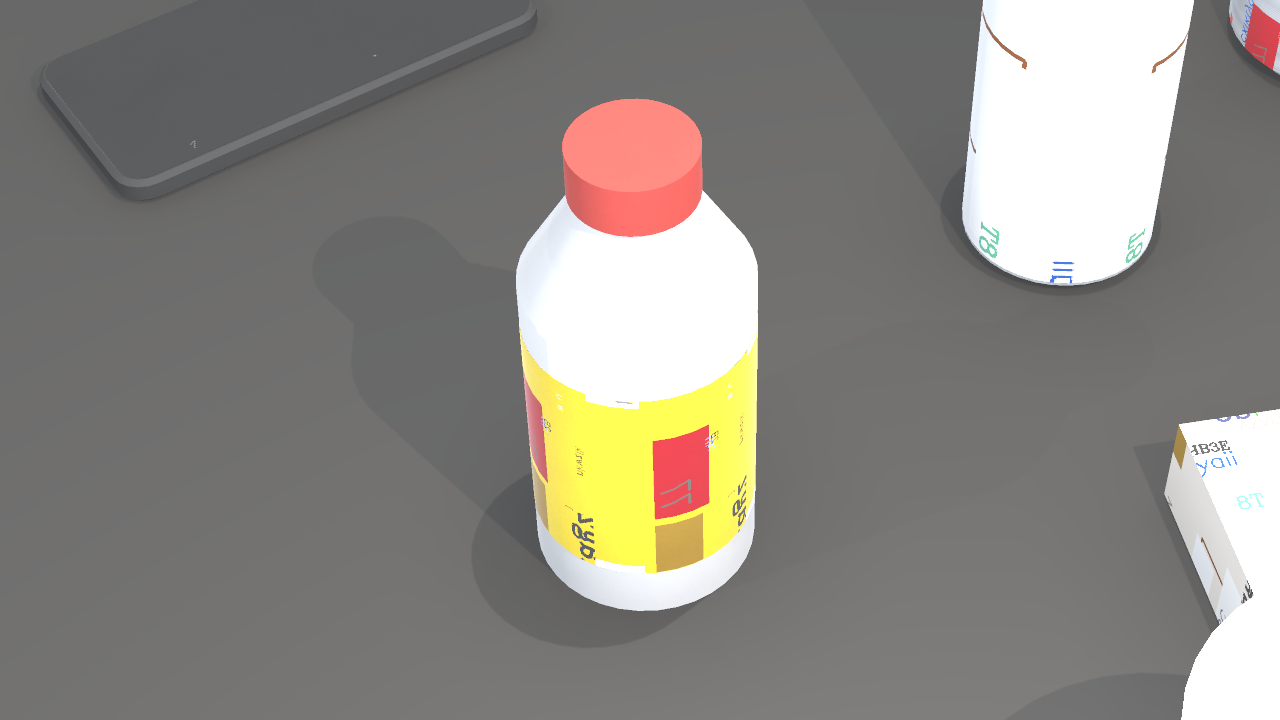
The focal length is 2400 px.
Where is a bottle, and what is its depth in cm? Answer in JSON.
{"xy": [640, 366], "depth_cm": 52.4}
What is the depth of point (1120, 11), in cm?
58.6
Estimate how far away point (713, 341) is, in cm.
52.7
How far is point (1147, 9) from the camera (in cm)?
58.8
